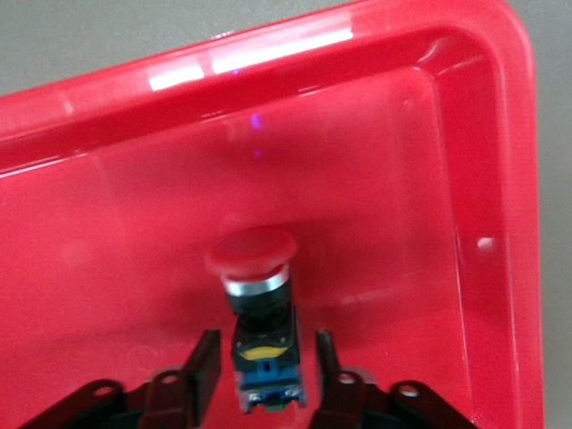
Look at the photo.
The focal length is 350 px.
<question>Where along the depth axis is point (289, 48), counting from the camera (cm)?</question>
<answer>about 12.0 cm</answer>
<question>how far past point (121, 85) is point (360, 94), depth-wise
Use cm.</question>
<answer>about 3.1 cm</answer>
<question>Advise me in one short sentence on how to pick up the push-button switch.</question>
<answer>Grip it gently by the sides of its body, without pressing the cap.</answer>
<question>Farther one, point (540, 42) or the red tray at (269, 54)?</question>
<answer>point (540, 42)</answer>
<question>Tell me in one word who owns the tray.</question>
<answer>Unknown.</answer>
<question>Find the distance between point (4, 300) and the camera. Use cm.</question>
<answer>about 16.9 cm</answer>
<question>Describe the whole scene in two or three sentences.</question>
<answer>A shiny red tray with rounded corners sits on a plain grey surface. Inside it is a push-button switch with a red mushroom-shaped cap, a silver ring and a black, yellow and blue lower part. Two black gripper fingers reach in from the bottom edge, one on either side of the switch.</answer>
